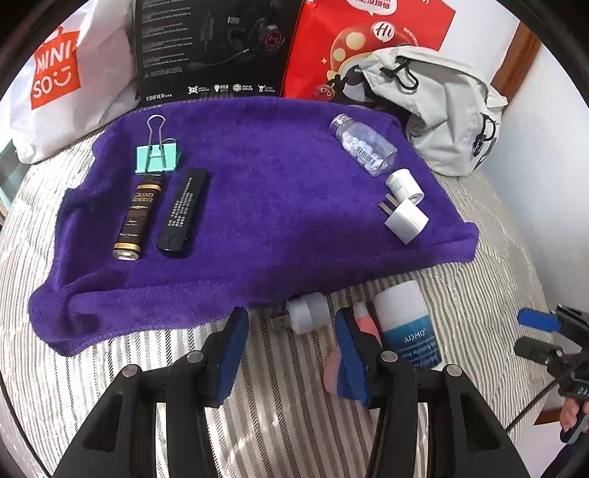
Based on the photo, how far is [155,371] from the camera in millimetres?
65

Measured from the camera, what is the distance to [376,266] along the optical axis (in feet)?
0.440

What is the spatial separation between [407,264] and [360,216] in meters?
0.066

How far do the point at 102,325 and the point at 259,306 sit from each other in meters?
0.108

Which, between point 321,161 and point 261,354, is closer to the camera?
point 261,354

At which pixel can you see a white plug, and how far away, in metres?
[308,313], 0.125 metres

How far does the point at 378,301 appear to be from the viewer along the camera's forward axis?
0.141 meters

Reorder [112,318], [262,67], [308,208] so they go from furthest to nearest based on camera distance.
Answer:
[262,67] > [308,208] > [112,318]

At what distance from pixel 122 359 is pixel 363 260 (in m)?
0.170

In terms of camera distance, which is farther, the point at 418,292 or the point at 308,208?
the point at 308,208

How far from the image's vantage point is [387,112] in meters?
0.316

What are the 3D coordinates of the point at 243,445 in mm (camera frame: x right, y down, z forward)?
(-30, 122, 92)

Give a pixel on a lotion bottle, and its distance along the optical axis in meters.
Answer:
(407, 324), 0.123 meters

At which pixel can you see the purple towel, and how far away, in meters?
(258,205), 0.179 meters

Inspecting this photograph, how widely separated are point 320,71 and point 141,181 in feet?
0.857

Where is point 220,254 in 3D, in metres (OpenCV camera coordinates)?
(-0.051, 0.011, 0.151)

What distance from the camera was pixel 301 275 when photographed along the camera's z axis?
0.394 ft

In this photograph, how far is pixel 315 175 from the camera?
210 mm

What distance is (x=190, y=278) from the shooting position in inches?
5.40

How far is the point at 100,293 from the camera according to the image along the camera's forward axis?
88 millimetres
